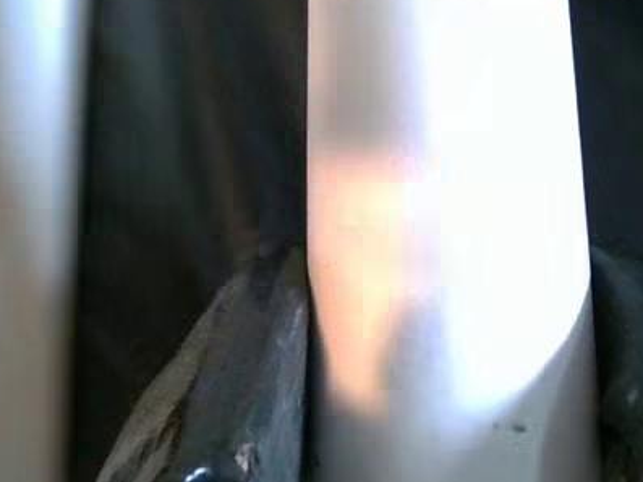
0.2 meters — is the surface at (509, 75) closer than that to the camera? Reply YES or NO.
YES.
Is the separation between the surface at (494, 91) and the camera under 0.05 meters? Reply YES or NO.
NO.
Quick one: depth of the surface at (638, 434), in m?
0.064
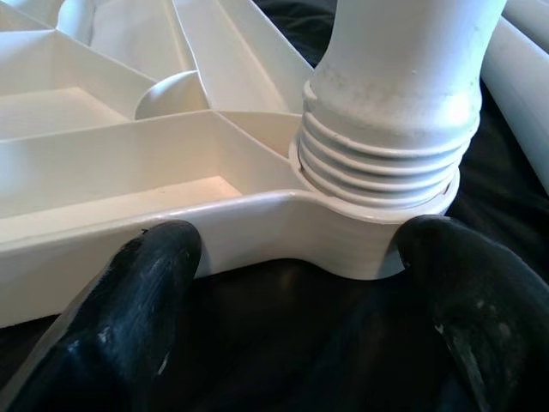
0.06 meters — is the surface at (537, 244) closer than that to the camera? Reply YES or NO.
NO.
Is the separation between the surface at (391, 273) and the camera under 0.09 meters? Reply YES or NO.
NO.
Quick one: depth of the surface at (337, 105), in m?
0.089
